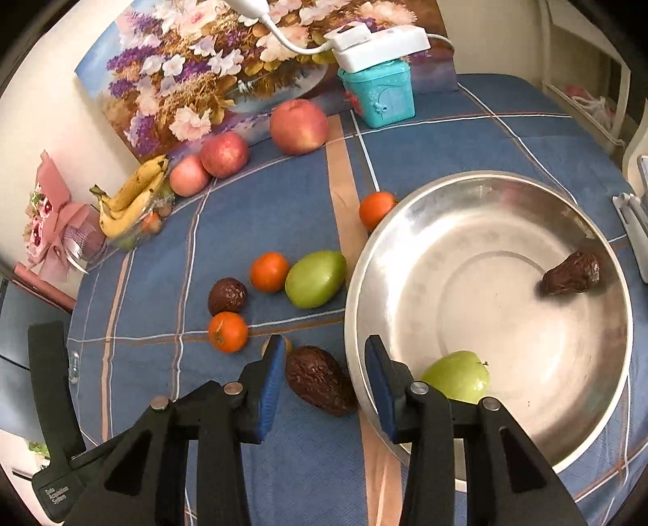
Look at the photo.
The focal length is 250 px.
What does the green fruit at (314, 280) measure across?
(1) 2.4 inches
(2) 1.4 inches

2

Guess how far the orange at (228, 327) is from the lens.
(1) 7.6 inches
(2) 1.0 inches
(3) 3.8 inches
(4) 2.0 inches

1

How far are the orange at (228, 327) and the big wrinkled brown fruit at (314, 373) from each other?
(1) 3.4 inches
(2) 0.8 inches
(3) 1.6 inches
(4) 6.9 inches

1

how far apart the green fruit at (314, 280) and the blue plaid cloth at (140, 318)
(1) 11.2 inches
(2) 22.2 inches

1

